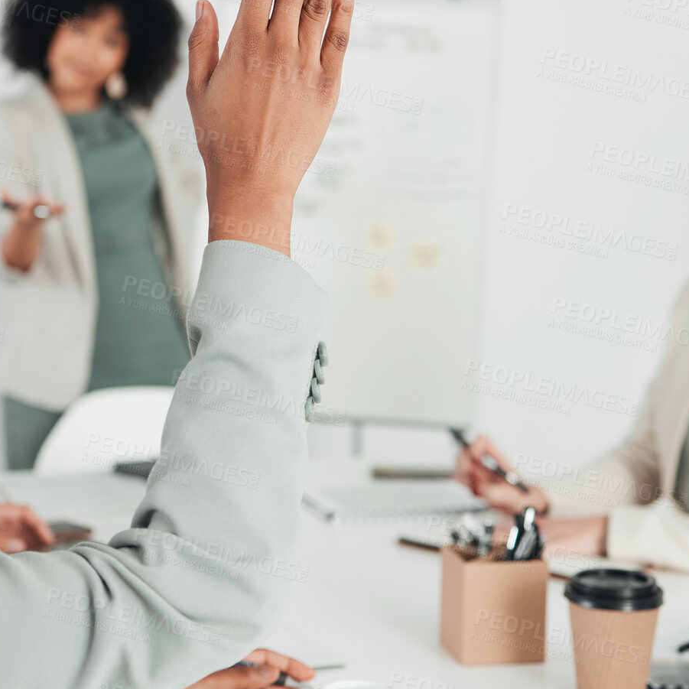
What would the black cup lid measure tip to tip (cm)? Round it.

about 8 cm

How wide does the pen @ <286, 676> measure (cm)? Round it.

about 1 cm

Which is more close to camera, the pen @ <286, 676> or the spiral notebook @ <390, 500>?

the pen

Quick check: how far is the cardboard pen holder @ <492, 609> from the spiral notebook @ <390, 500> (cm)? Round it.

about 54 cm

